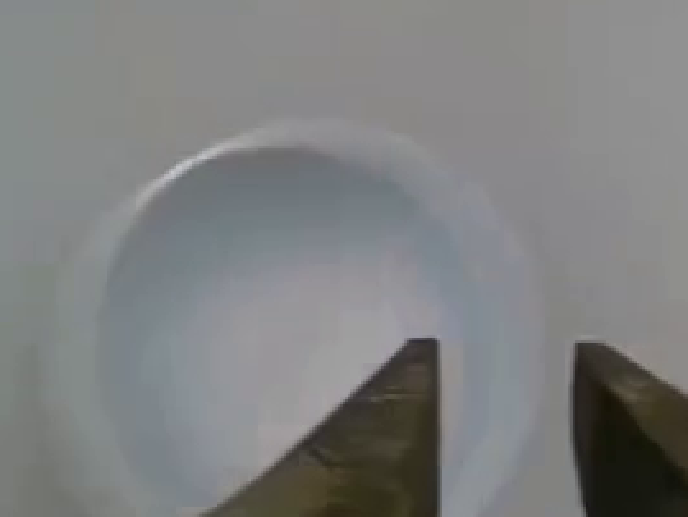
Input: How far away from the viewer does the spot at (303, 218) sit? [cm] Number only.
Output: 37.1
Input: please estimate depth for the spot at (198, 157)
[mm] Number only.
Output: 372
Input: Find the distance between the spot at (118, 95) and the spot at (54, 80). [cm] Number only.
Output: 2.8
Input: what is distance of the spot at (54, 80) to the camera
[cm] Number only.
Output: 37.7
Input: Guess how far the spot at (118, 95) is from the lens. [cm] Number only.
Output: 37.8
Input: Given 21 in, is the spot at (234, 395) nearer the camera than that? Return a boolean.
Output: true
